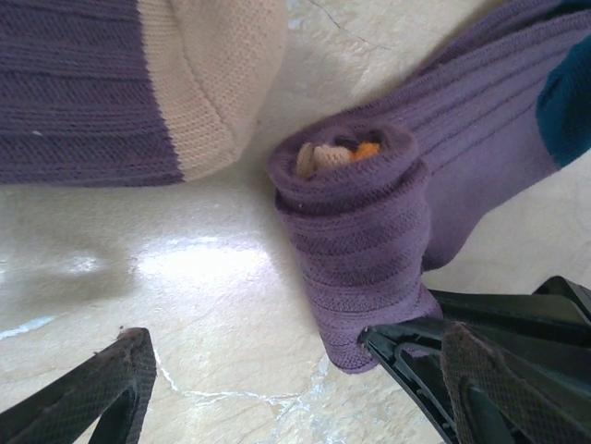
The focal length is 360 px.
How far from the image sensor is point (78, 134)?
7.6cm

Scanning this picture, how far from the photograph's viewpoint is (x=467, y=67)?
13.6 centimetres

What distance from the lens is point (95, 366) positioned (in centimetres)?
7.3

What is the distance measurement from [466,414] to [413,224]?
0.05 metres

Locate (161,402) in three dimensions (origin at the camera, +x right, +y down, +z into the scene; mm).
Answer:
(-48, 68, 132)

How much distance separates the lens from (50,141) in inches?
2.96

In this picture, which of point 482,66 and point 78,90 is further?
point 482,66

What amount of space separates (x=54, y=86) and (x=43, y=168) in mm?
17

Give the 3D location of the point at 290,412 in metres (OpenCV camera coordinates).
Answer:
(-0.001, 0.090, 0.168)

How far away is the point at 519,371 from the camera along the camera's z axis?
67 millimetres

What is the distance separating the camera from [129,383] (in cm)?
8.2

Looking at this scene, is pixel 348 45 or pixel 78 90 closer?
pixel 78 90

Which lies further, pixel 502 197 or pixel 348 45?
pixel 502 197

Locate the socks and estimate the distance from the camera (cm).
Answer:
[360,240], 10.3 cm

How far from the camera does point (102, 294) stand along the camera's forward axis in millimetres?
109

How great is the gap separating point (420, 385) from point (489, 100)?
4.66 inches

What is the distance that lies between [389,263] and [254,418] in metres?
0.10

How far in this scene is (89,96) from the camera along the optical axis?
0.252ft
